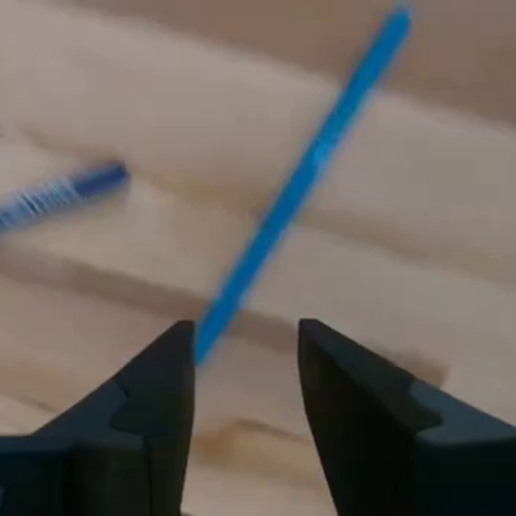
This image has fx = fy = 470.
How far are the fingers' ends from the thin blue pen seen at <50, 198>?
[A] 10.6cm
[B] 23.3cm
A
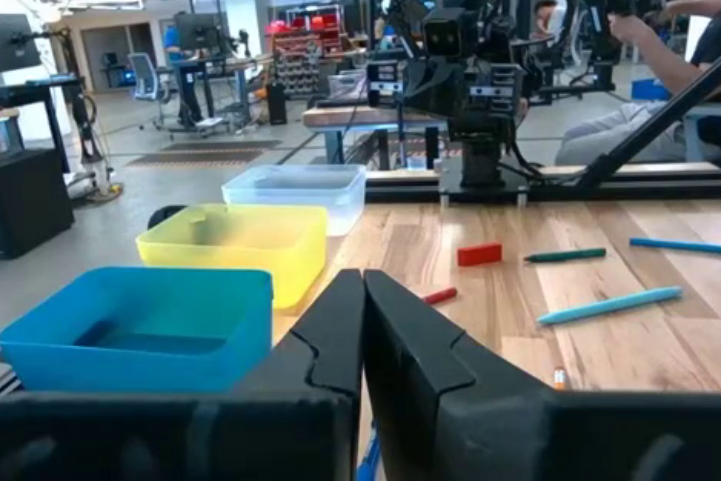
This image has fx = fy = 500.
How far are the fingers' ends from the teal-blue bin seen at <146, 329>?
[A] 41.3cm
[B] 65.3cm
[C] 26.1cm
A
